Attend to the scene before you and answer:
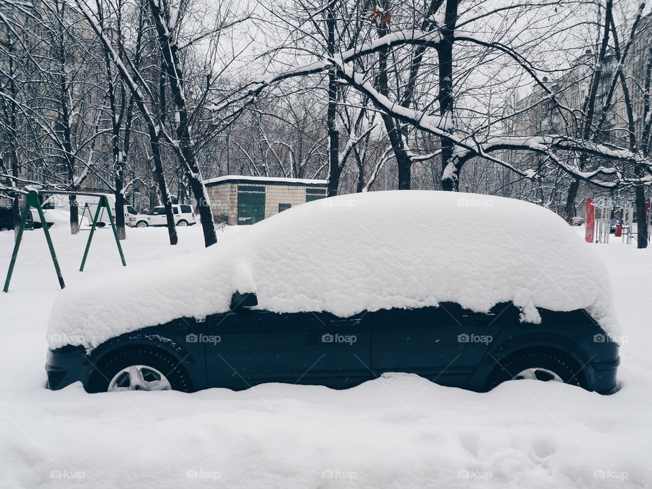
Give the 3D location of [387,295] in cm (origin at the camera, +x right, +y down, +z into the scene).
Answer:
(46, 38, 311)

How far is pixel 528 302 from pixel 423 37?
6.67m

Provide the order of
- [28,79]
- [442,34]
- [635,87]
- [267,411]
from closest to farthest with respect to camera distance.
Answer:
[267,411]
[442,34]
[28,79]
[635,87]

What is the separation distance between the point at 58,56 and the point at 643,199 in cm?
2139

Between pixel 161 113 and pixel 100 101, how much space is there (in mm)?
11827

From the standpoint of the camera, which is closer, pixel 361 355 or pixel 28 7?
pixel 361 355

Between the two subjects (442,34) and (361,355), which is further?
(442,34)

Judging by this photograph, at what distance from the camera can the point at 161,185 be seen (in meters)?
16.0

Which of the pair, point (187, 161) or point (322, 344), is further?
point (187, 161)

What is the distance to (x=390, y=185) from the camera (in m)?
48.4

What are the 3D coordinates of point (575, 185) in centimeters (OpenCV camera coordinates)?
(1169, -278, 1938)

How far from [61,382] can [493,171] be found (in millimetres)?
54927

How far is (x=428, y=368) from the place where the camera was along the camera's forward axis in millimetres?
3174

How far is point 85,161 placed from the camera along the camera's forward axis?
1628 centimetres

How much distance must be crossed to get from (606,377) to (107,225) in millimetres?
31870

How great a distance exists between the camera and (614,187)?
7.53m

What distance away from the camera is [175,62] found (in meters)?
11.0

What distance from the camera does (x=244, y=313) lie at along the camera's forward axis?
3121 millimetres

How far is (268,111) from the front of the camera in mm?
13461

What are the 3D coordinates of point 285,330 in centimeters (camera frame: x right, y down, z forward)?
(-31, 65, 313)

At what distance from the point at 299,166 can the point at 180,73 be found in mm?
27761

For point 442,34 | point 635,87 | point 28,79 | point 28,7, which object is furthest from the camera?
point 635,87

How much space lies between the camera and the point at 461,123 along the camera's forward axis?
8.36 meters
